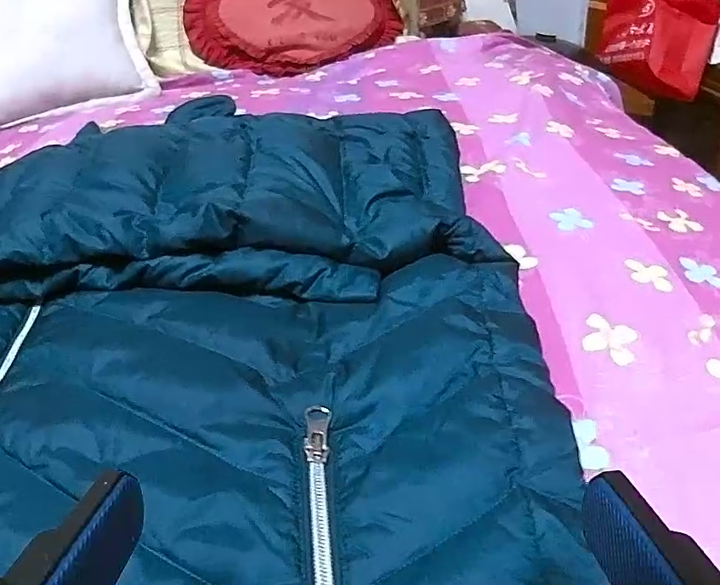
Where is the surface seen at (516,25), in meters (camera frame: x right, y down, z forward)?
(0.392, -0.679, 1.163)

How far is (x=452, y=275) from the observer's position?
277 mm

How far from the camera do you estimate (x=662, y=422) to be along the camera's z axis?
228 mm

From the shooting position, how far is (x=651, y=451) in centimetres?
21.4

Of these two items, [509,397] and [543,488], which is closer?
[543,488]

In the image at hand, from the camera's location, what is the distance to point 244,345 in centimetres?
24.3

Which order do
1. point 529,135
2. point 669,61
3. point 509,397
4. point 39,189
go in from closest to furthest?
point 509,397
point 39,189
point 529,135
point 669,61

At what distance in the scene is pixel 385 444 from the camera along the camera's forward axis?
0.199 m

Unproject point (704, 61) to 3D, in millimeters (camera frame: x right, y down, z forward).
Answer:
(764, -529, 906)

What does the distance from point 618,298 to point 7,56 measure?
1017 millimetres

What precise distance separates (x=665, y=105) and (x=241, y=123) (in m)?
1.043

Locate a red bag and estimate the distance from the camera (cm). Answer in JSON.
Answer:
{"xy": [657, 38], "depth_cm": 92.0}

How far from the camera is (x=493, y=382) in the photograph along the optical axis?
218 mm

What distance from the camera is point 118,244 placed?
0.889 feet

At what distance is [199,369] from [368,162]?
186 millimetres

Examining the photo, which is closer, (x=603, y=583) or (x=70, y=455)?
(x=603, y=583)

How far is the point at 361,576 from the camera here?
156mm

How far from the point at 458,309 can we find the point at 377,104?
48.5 cm
